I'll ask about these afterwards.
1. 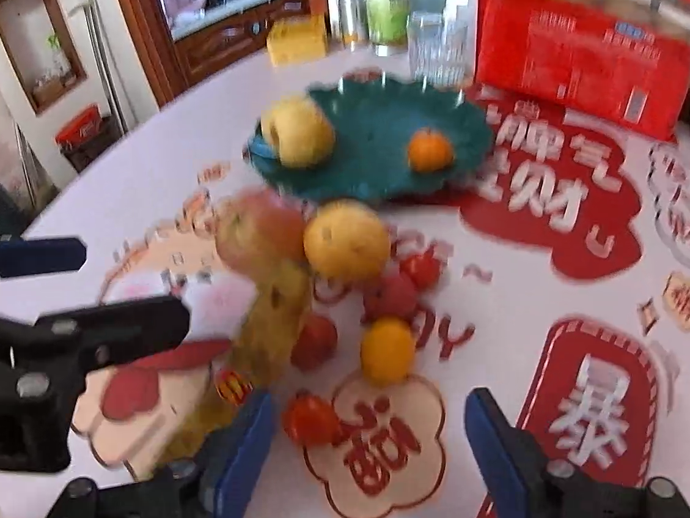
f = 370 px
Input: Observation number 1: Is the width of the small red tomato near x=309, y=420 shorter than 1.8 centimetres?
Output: No
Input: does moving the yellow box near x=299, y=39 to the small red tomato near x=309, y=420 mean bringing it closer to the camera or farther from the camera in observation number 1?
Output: Closer
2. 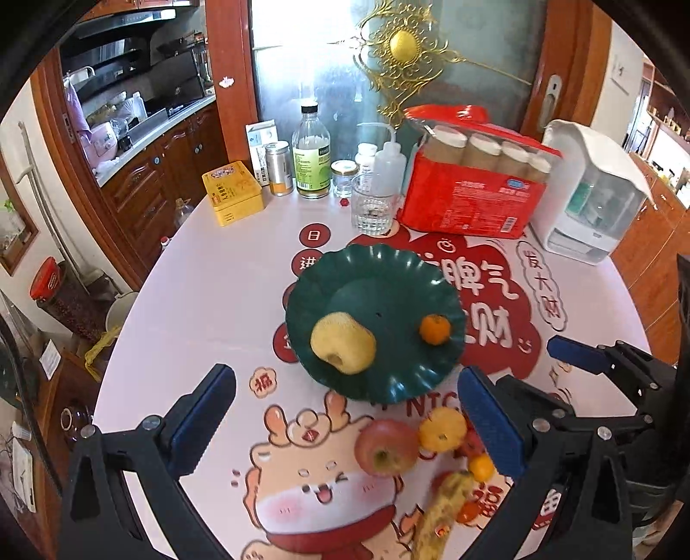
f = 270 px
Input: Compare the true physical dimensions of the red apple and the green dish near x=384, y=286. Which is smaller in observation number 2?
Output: The red apple
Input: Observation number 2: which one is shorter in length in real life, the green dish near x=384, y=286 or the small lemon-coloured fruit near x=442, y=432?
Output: The small lemon-coloured fruit
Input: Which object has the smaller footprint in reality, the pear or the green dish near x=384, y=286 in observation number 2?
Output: The pear
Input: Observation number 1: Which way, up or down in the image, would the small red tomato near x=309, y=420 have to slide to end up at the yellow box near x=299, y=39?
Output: Up
